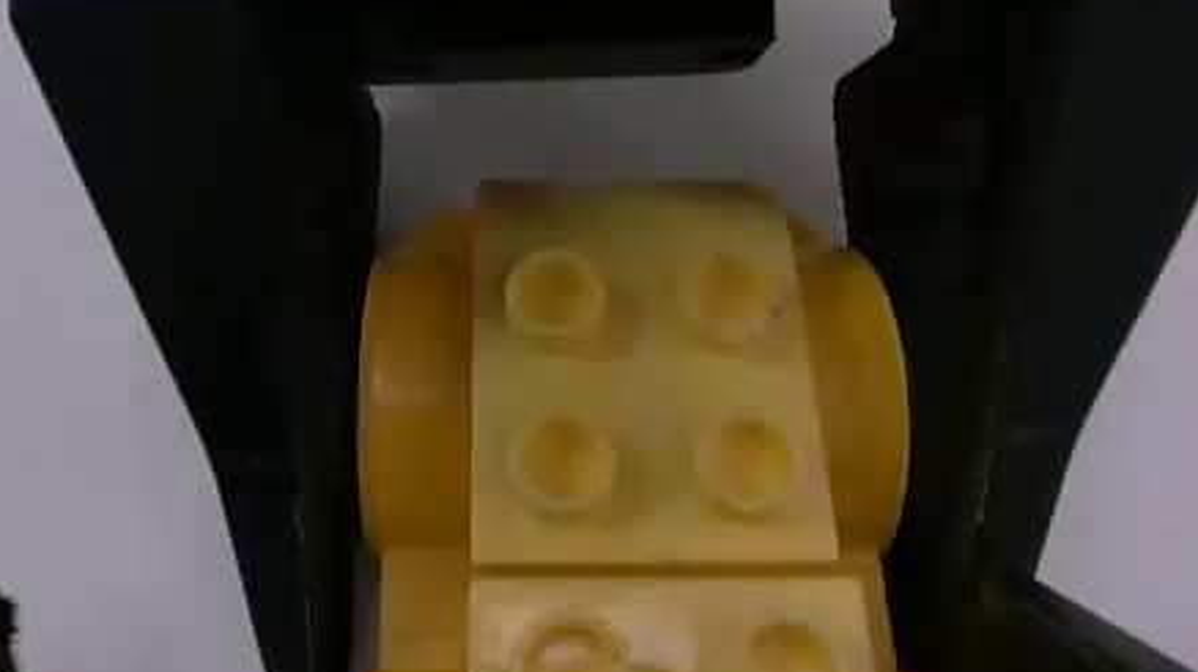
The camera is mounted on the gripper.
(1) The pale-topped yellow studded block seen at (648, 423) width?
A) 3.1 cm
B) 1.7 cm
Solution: A
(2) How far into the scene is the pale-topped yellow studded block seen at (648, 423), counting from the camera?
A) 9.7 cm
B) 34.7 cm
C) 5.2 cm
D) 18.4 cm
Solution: A
